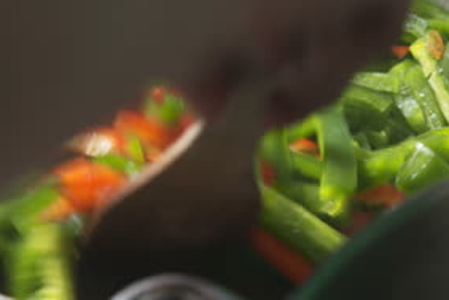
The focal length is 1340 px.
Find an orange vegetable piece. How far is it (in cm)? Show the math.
Location: (88, 184)
Endpoints: (54, 173), (120, 187)
Apparent span = sqrt((120 - 54)**2 + (187 - 173)**2) = 67 px
Real span ~ 3.0 cm
Distance = focal length * real span / apparent span = 1340 * 3.0 / 67 = 60.0 cm
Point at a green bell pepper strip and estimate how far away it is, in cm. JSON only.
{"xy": [435, 141], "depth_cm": 62.5}
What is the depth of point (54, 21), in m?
0.365
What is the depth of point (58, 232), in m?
0.583
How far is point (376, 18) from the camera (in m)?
0.424
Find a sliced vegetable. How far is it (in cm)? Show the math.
Location: (336, 161)
Endpoints: (331, 107), (338, 216)
Apparent span = sqrt((338 - 331)**2 + (216 - 107)**2) = 109 px
Real span ~ 4.9 cm
Distance = focal length * real span / apparent span = 1340 * 4.9 / 109 = 60.2 cm
